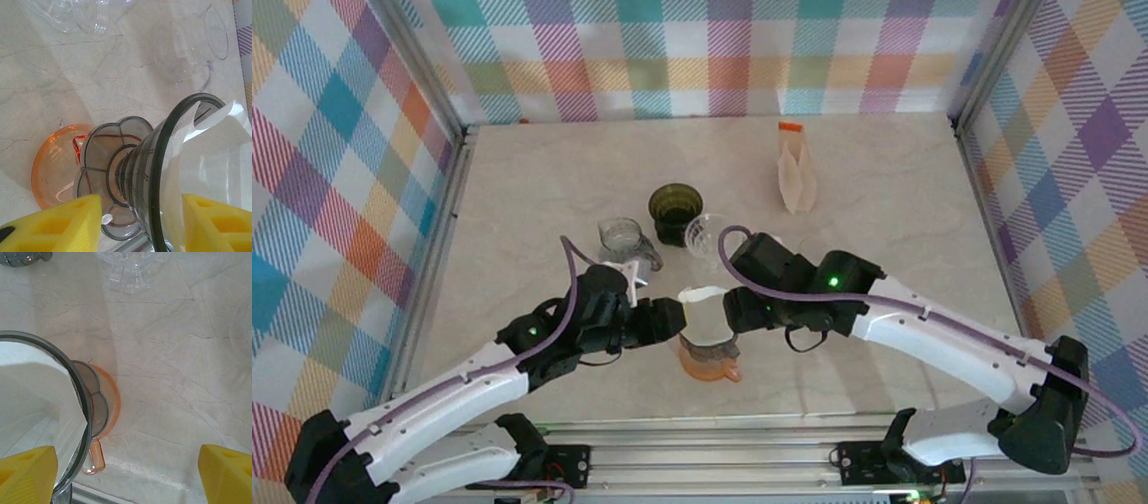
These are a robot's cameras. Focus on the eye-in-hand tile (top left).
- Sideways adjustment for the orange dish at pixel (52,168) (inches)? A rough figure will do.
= left 4
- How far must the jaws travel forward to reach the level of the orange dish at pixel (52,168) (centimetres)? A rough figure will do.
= 10
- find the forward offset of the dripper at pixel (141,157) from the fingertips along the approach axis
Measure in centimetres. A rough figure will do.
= 2
